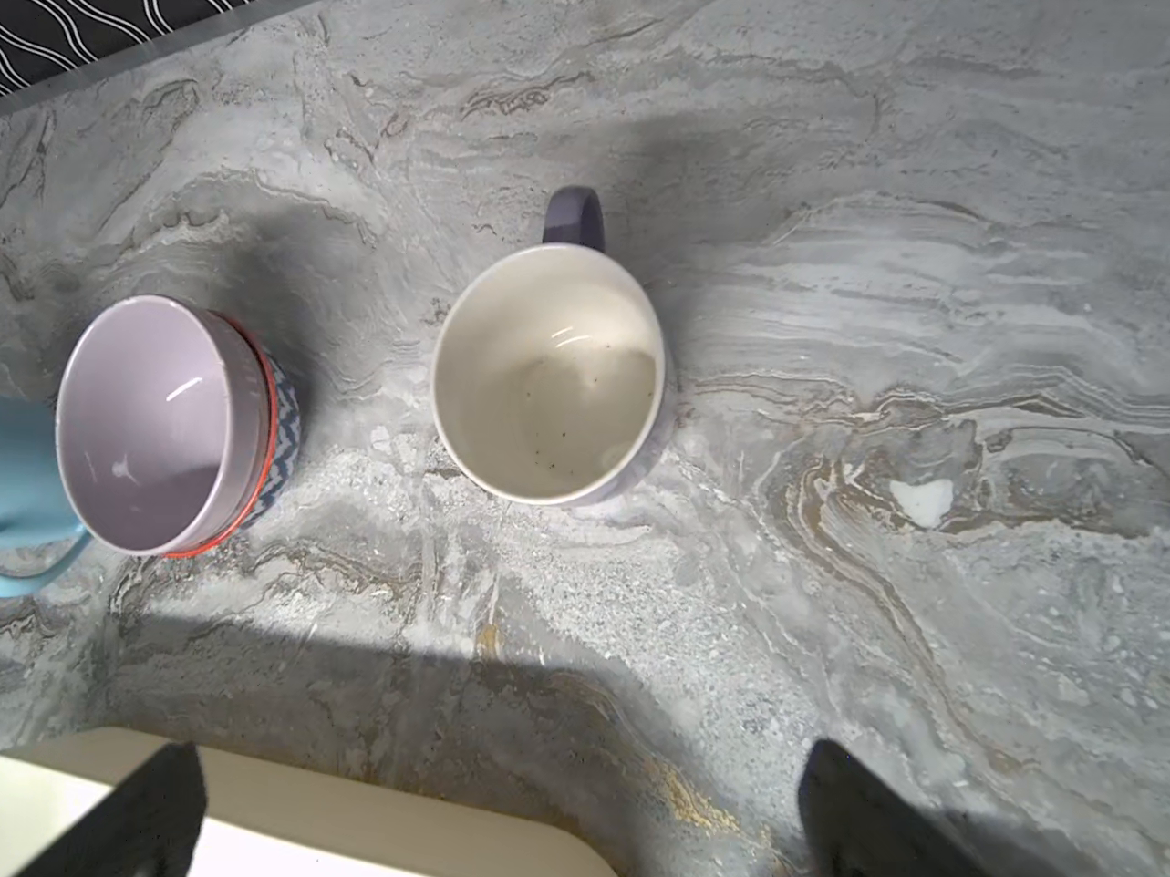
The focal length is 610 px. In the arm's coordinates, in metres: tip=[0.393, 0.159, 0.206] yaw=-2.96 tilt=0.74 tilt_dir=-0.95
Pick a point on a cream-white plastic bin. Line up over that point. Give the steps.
Cream-white plastic bin: pixel (296, 838)
Going straight down, the gripper lands at: (654, 631)
Gap right in the image ~ -0.123 m
Gap up in the image ~ -0.065 m
Image right, in the arm's axes = (cos(yaw), sin(yaw)) = (cos(-2.96), sin(-2.96)) = (-0.984, -0.181)
Image up, in the arm's axes = (-sin(yaw), cos(yaw)) = (0.181, -0.984)
Move = gap right * image right + gap up * image up = -0.123 * (-0.984, -0.181) + (-0.065) * (0.181, -0.984) = (0.109, 0.086) m
Target = tip + move = (0.393, 0.159) + (0.109, 0.086) = (0.502, 0.245) m
Distance to move = sqrt(0.109**2 + 0.086**2) = 0.139 m
Lined up to begin with (within 0.02 m)? 0.139 >= 0.02, so no
